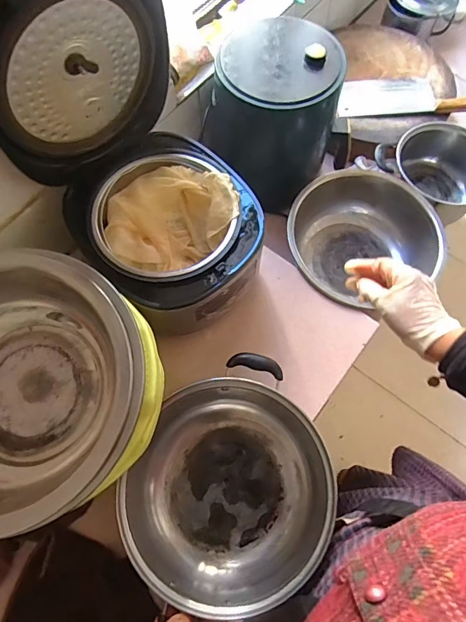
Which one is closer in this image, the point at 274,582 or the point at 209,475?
the point at 274,582

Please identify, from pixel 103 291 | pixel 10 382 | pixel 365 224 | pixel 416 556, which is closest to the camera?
pixel 416 556

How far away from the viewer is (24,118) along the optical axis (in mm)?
447

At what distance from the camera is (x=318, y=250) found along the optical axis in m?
0.824

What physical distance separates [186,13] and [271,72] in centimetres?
20.6

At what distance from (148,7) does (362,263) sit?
388 mm

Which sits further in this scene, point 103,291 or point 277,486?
point 277,486

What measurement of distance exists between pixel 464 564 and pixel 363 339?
1.446 ft

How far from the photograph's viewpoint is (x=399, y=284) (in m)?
0.477

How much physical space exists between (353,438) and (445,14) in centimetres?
118.2

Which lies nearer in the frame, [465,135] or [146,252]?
[146,252]

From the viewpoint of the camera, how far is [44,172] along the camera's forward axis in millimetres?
527

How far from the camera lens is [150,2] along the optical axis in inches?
17.20

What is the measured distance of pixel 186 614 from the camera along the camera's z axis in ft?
1.495

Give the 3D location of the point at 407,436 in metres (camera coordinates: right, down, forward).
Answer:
(0.540, 0.388, 1.253)

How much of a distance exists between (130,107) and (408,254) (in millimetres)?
578

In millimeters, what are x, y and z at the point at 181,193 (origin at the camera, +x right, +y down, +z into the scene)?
(-72, -164, 565)

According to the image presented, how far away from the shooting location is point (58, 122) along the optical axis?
0.487 metres

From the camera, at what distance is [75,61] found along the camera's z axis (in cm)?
43.1

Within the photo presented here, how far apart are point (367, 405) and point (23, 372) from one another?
42.71 inches

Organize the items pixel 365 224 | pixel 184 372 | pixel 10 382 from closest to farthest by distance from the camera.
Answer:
pixel 10 382 < pixel 184 372 < pixel 365 224

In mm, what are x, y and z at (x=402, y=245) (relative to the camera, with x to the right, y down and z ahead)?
(338, -130, 805)

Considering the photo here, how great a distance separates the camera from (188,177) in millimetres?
573
